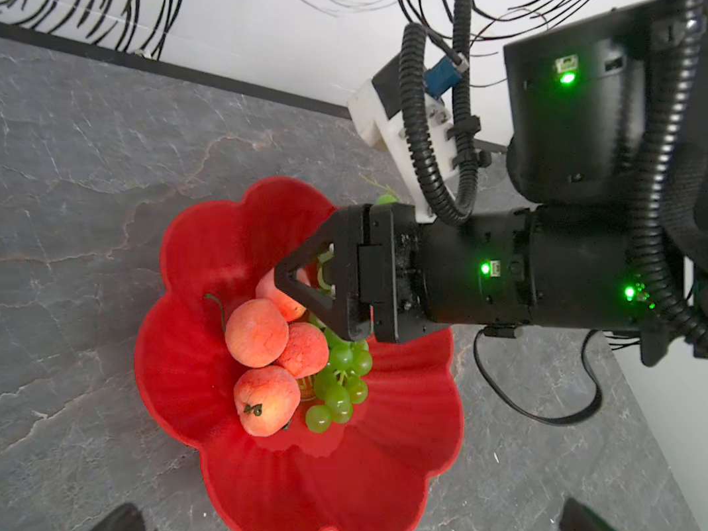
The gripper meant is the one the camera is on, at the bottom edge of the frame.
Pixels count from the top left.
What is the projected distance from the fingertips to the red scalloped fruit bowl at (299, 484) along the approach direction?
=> 5.5 inches
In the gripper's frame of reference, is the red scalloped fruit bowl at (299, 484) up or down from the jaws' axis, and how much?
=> down 6.5 inches
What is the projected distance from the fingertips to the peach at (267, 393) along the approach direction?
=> 6.2 inches
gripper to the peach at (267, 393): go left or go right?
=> left
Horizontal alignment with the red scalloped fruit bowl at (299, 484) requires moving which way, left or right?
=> left
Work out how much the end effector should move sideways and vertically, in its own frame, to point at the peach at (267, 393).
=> left 2.1 inches, then down 4.3 inches
